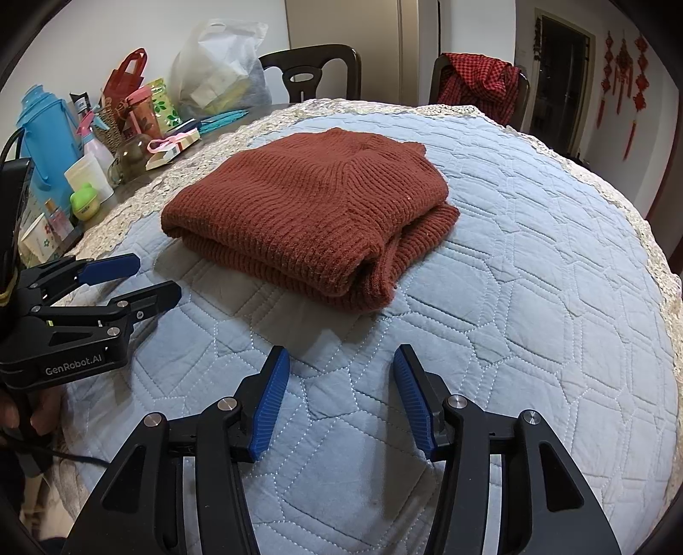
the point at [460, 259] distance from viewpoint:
6 in
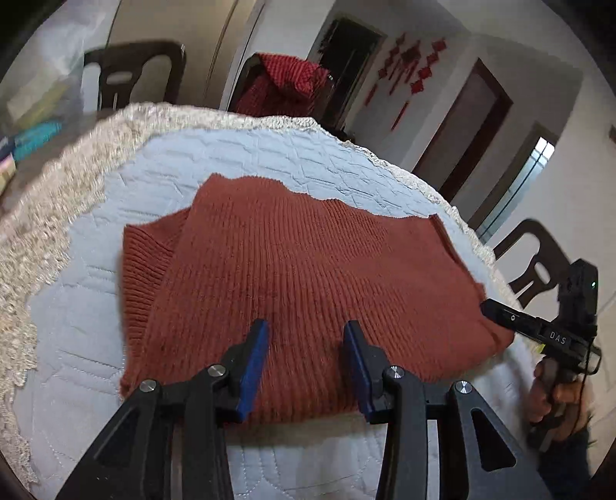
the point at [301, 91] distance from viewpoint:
28 in
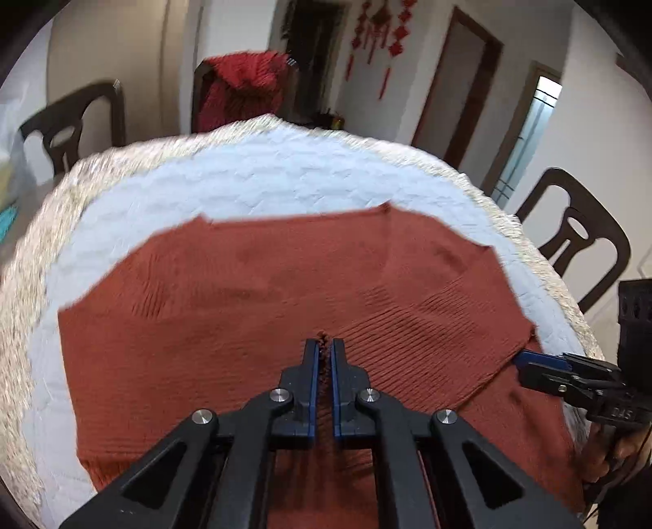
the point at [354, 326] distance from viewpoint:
6 in
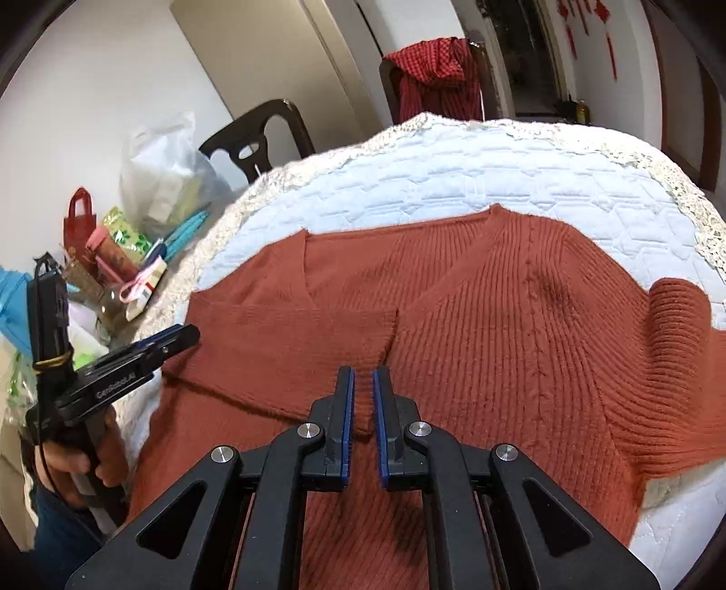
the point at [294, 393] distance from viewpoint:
6 in
